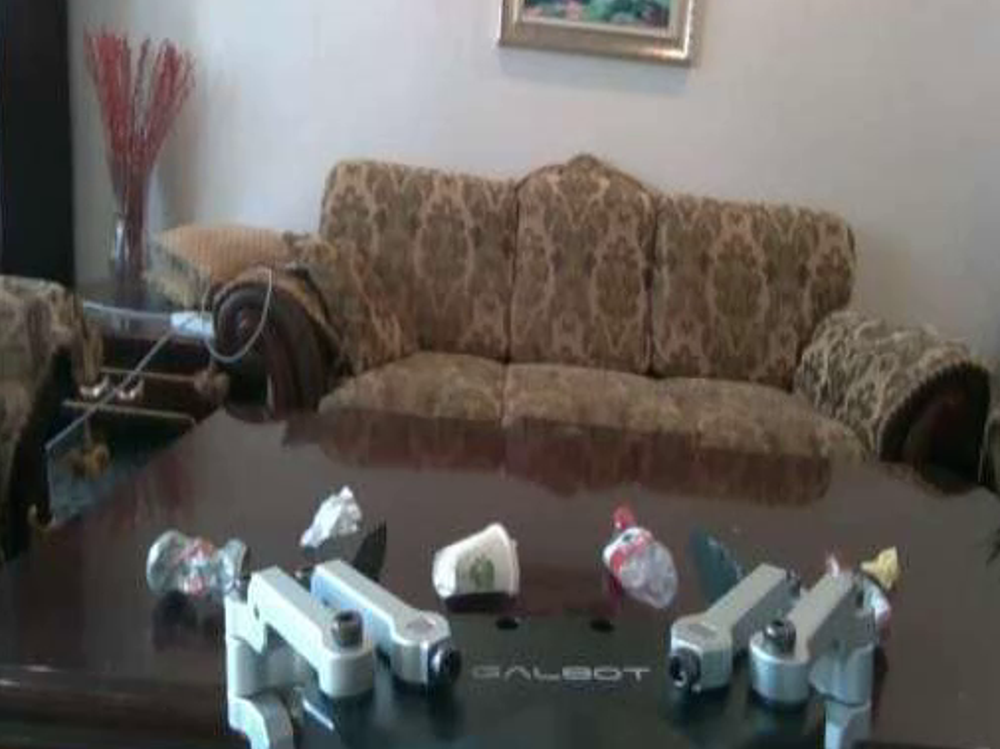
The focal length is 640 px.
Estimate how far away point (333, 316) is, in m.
1.957
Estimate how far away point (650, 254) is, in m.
2.413
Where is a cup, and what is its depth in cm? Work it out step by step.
Location: (476, 561)
Edges: (431, 564), (516, 557)
Apparent size = √((516 − 431)² + (564 − 557)²) = 85 px
Real size ≈ 10.8 cm
Depth = focal length × real size ÷ apparent size = 640 × 10.8 ÷ 85 = 81.3 cm
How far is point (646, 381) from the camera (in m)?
2.264
